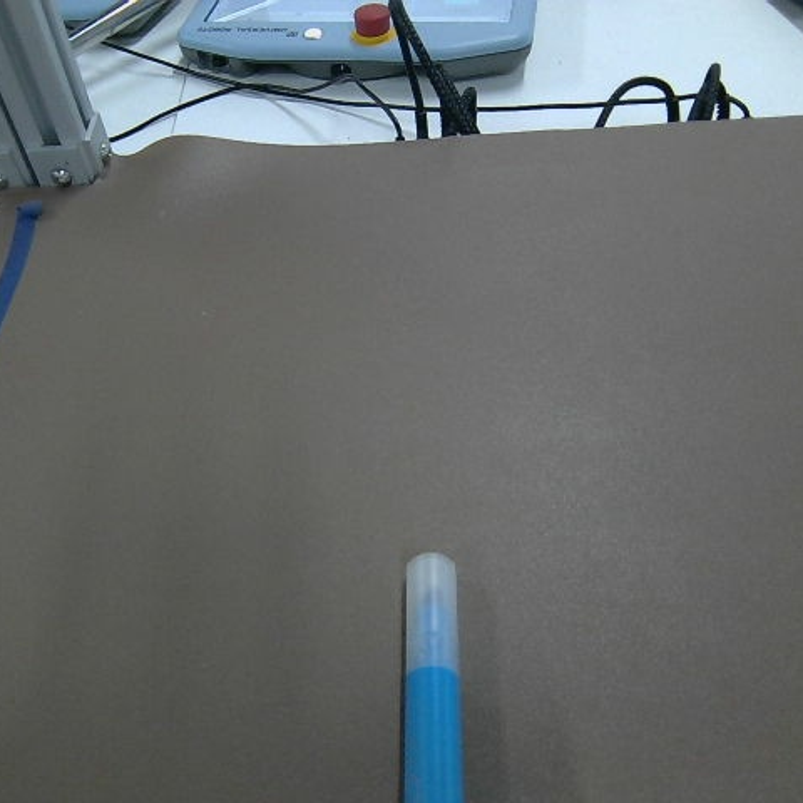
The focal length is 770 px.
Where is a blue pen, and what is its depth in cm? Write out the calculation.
Location: (430, 715)
Edges: (405, 678), (457, 678)
Size in the image = 457 - 405 = 52 px
Physical size: about 1.5 cm
Distance = focal length * physical size / size in the image = 770 * 1.5 / 52 = 22.2 cm
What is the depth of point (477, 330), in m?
0.318
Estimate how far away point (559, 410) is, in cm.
28.9
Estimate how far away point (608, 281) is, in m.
0.330
